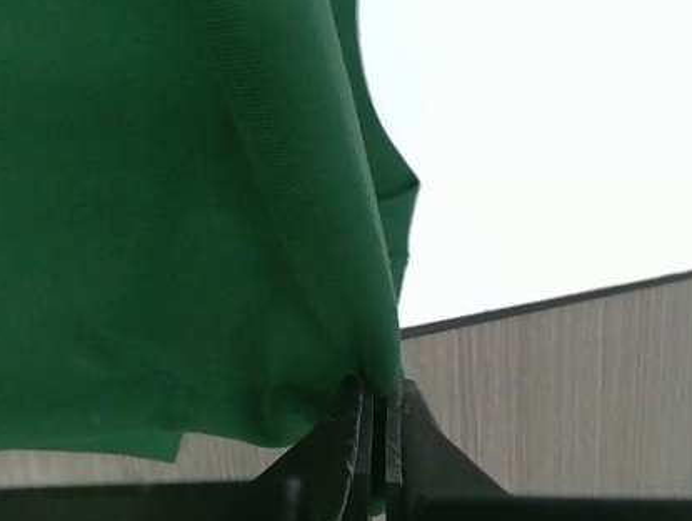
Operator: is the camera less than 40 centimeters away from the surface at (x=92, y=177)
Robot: Yes.
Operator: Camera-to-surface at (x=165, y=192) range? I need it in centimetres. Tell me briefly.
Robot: Roughly 22.4 centimeters from the viewpoint.
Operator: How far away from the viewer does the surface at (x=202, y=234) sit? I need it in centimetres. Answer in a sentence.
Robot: The depth is 22.5 centimeters.
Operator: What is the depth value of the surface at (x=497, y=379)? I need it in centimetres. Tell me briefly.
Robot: Roughly 33.8 centimeters.
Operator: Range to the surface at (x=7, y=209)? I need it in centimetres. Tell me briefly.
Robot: Estimated at 21.4 centimeters.
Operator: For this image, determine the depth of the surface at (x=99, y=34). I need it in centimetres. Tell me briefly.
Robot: About 21.3 centimeters.
